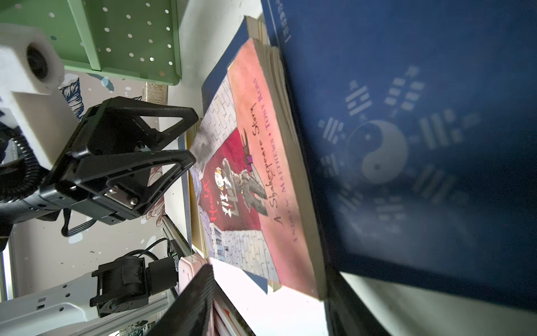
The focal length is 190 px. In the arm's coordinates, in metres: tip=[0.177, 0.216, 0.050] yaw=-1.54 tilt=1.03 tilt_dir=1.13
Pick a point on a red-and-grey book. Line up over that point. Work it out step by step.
Red-and-grey book: at (247, 174)
Spot straight below the gripper: (284, 264)
Error right in the picture ≈ -0.037 m
Error up in the picture ≈ 0.042 m
Picture right, in the arm's axes = (cos(yaw), sin(yaw)) = (cos(-1.54), sin(-1.54)) = (0.031, -1.000)
Picture up, in the arm's axes = (-sin(yaw), cos(yaw)) = (1.000, 0.031)
Move = error right × picture right + error up × picture up = -0.037 × (0.031, -1.000) + 0.042 × (1.000, 0.031) = (0.041, 0.038) m
Target = tip + move = (0.177, 0.216) + (0.041, 0.038) = (0.218, 0.254) m
Length of the move = √(0.041² + 0.038²) = 0.056 m
Already lined up (within 0.02 m)? 0.056 ≥ 0.02, so no
